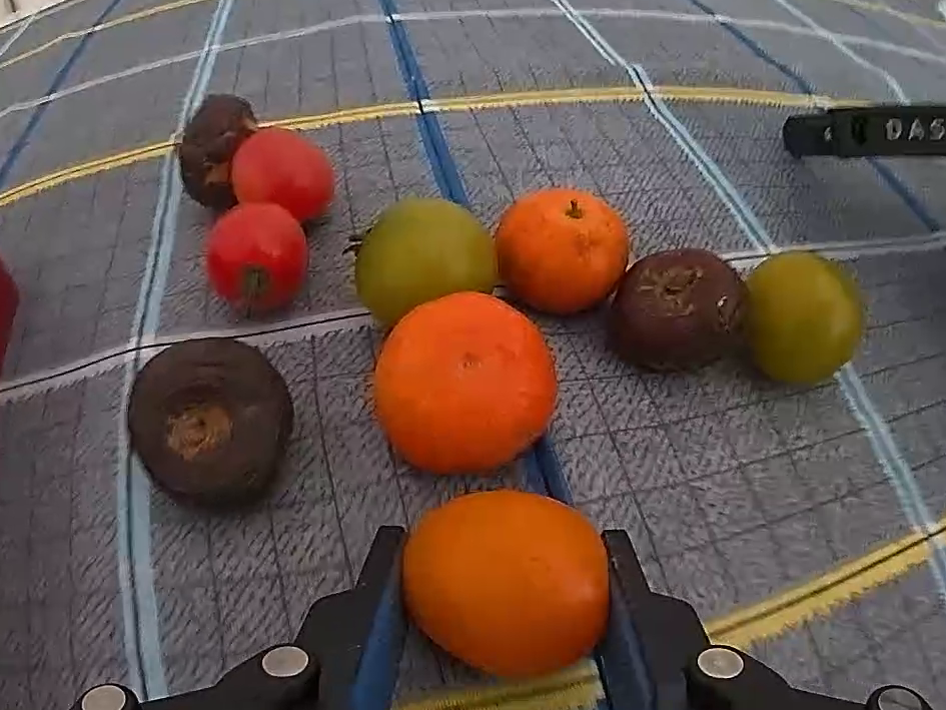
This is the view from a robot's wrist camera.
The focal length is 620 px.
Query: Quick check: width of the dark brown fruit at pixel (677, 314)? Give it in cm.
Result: Around 3.5 cm, I'd say.
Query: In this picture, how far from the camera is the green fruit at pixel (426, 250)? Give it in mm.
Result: I'd say 144 mm.
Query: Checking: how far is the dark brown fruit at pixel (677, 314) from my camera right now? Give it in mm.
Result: 149 mm.
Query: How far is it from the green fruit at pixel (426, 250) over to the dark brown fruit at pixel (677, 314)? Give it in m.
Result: They're about 0.063 m apart.
